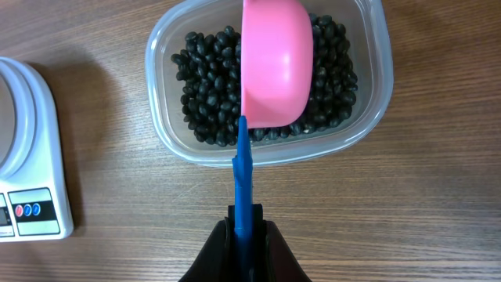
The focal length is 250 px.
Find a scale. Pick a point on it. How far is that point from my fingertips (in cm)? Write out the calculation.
Where the fingertips would meet: pixel (247, 233), depth: about 9.5 cm
Scale: pixel (35, 212), depth: about 29.0 cm
Forward = object depth - fingertip depth = 29.0 - 9.5 = 19.5 cm
Right of the fingertips: about -24.5 cm
Down from the fingertips: about 4.8 cm
Distance = sqrt(forward^2 + right^2 + down^2) = sqrt(19.5^2 + (-24.5)^2 + 4.8^2) = 31.7 cm
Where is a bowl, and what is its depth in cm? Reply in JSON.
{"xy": [200, 16], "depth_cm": 18.2}
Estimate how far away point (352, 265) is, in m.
0.219
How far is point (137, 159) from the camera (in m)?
0.276
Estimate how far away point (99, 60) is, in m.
0.287
